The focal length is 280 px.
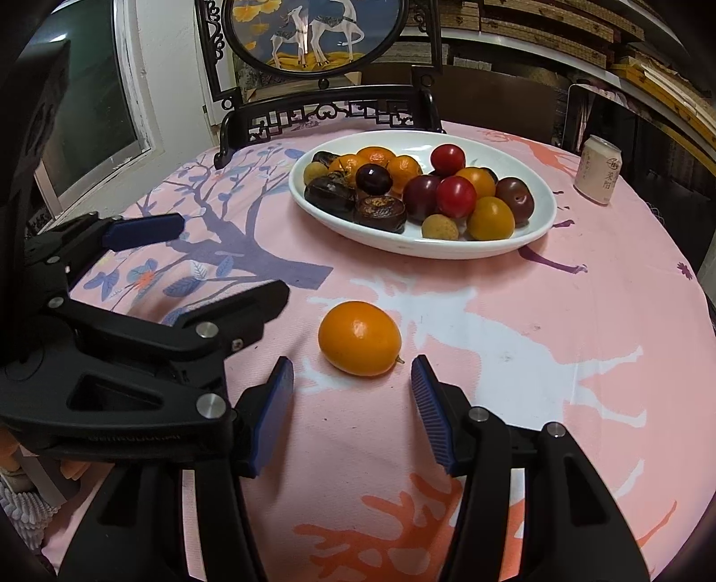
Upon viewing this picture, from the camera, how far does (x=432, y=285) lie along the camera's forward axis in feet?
0.576

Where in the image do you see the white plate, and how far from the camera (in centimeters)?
(448, 252), 15.6 centimeters

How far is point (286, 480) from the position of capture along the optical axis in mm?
99

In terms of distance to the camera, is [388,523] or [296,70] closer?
[388,523]

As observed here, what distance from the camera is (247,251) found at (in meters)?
0.213

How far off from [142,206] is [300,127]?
34.3cm

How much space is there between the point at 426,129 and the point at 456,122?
0.687 metres

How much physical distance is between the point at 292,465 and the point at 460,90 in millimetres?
1199

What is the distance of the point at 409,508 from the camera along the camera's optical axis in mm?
88

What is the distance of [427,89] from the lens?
36.0cm

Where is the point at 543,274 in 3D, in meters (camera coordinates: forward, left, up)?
(0.174, -0.143, 0.014)

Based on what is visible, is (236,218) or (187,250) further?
(236,218)

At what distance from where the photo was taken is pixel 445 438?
7.2 centimetres

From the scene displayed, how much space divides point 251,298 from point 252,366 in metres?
0.063

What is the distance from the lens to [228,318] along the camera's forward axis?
86 mm

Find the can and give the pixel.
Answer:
(600,170)

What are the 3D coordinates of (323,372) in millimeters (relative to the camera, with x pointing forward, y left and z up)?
(140, 16, -42)

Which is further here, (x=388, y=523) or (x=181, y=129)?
(x=181, y=129)

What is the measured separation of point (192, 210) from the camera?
0.952 ft

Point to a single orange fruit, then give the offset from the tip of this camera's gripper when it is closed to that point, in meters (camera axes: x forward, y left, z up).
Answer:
(360, 338), offset (-0.005, -0.002, 0.016)
